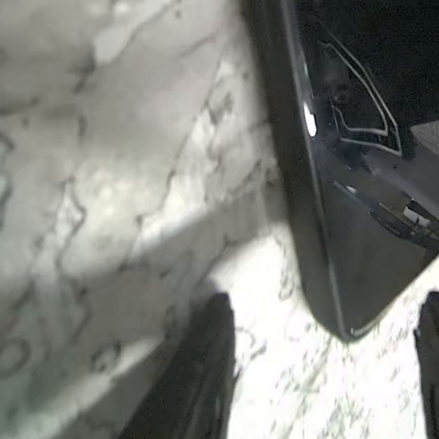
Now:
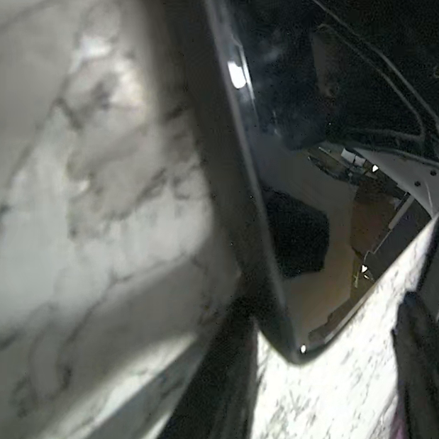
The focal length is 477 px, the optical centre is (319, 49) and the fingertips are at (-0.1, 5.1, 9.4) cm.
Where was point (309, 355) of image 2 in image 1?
[356, 337]
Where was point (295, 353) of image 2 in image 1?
[346, 333]
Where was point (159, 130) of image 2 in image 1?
[259, 131]
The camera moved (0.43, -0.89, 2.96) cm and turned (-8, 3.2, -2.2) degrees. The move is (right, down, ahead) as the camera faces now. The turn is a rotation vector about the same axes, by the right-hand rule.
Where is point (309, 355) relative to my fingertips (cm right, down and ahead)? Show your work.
In image 1: (356, 337)
Lens distortion: small
Without the rotation = (356, 337) rotated by (8, -3.2, 2.2) degrees = (319, 253)
Disparity in y = 253 - 355 = -102 px
Pixels from centre = 253 - 49 = 204 px
Depth = (focal length * move down - pixels from centre * move ahead) / disparity = (477 * (-0.89) - 204 * 2.96) / (-102) = (-424.53 - 603.84) / (-102) = -1028.37 / (-102) = 10.1 cm
Right of the camera ~ -0.2 cm
Down from the camera ~ 6.1 cm
Offset = (right, down, depth) - fingertips = (-0.2, 6.1, 10.1) - (-0.1, 5.1, 9.4) = (-0.1, 1.0, 0.7) cm
Would the fingertips close on that exact spot? maybe
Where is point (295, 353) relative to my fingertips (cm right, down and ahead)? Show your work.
In image 1: (346, 333)
Lens distortion: small
Without the rotation = (346, 333) rotated by (8, -3.2, 2.2) degrees = (309, 249)
Disparity in y = 249 - 353 = -104 px
Pixels from centre = 249 - 49 = 200 px
Depth = (focal length * move down - pixels from centre * move ahead) / disparity = (477 * (-0.89) - 200 * 2.96) / (-104) = (-424.53 - 592) / (-104) = -1016.53 / (-104) = 9.8 cm
Right of the camera ~ -0.5 cm
Down from the camera ~ 5.8 cm
Offset = (right, down, depth) - fingertips = (-0.5, 5.8, 9.8) - (-0.1, 5.1, 9.4) = (-0.4, 0.7, 0.4) cm
Would the fingertips close on that exact spot? yes
